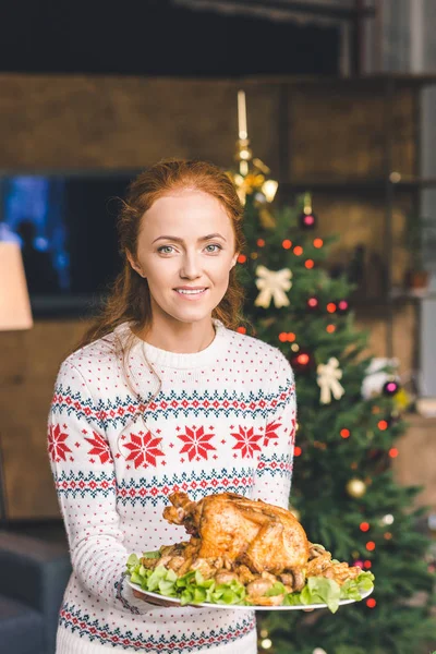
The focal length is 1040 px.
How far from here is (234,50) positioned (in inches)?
259

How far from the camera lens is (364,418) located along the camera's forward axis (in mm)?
3623

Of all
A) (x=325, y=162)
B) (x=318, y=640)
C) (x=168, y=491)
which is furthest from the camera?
(x=325, y=162)

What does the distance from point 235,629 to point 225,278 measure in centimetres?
54

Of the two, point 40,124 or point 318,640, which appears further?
point 40,124

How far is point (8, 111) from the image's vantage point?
20.2ft

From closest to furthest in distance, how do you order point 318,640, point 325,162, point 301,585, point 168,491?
point 301,585
point 168,491
point 318,640
point 325,162

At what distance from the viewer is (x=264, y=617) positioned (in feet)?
11.3

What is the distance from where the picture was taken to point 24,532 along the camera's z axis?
20.5 ft

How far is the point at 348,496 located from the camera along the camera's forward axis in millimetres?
3541

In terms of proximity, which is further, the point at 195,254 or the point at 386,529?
the point at 386,529

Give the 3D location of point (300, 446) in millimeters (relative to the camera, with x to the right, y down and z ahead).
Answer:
(276, 400, 3490)

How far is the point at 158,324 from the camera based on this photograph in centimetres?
160

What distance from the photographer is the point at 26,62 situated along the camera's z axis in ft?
20.8

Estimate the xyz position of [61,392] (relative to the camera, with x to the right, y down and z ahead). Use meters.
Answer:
(-0.23, 0.10, 1.51)

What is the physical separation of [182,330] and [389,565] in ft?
7.23

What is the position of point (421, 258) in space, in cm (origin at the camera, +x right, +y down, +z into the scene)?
(119, -40, 612)

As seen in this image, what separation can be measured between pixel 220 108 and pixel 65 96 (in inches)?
36.6

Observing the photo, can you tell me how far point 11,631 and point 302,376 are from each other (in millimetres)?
1220

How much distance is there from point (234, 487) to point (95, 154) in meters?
4.94

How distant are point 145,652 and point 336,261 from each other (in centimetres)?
465

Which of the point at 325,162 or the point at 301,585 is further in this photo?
the point at 325,162

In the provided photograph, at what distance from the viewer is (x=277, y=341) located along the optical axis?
3438mm
